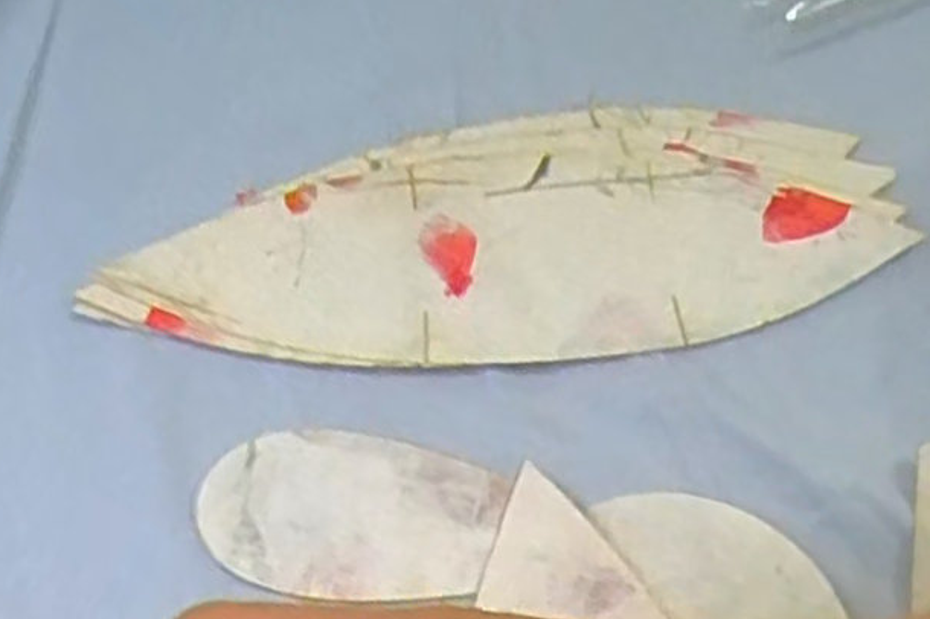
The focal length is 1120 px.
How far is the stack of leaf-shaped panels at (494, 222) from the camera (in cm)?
39.3
